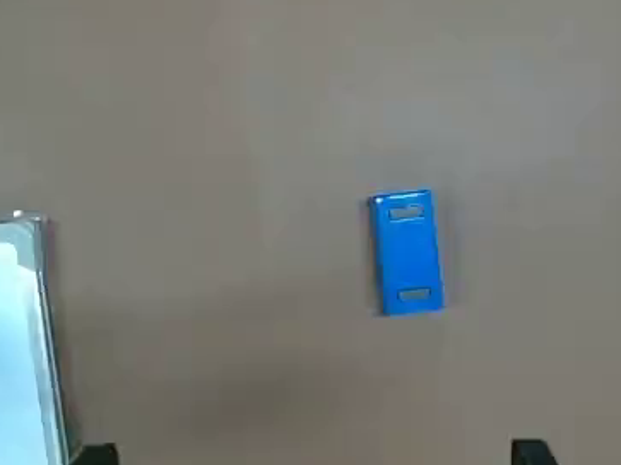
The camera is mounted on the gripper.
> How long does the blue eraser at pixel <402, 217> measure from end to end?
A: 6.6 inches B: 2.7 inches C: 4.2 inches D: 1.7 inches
C: 4.2 inches
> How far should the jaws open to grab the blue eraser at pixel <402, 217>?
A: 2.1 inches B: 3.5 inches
A: 2.1 inches
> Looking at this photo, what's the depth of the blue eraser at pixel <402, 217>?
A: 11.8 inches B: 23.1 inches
B: 23.1 inches
